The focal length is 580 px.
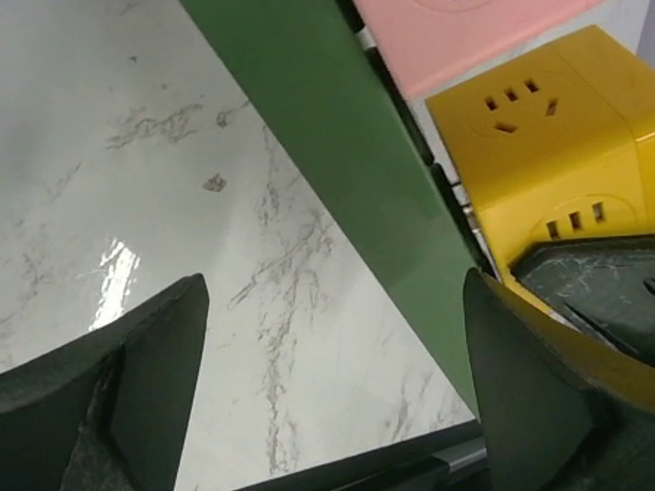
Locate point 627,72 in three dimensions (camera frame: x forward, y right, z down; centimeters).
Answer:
(15.3, 8.2, -4.7)

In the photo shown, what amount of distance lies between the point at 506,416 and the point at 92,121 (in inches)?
5.82

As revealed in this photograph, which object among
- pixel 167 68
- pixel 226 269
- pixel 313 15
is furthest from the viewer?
pixel 226 269

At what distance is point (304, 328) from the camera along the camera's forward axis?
0.30m

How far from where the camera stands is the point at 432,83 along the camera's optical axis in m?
0.12

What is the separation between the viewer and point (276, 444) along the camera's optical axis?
30.8 centimetres

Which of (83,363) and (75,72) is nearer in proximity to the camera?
(83,363)

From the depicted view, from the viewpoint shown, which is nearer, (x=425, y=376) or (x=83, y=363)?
(x=83, y=363)

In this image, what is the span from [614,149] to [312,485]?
28.4 cm

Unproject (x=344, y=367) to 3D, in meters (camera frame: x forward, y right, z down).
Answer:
(0.346, 0.010, 0.072)

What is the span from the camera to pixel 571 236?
0.16 meters

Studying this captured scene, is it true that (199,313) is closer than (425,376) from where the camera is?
Yes

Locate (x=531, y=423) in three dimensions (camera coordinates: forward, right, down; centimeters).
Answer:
(10.0, 3.5, 3.1)

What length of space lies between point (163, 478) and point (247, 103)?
0.15m

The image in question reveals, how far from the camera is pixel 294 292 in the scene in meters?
0.29

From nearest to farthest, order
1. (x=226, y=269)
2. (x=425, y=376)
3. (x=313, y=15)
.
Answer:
(x=313, y=15)
(x=226, y=269)
(x=425, y=376)

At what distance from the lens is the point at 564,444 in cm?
8.6

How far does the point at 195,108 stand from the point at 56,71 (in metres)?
0.05

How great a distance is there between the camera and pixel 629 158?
14.1 cm

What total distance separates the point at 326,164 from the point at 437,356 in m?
0.08

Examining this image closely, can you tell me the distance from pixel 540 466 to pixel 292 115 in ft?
0.29

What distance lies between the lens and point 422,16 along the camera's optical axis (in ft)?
0.37

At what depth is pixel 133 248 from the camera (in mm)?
207
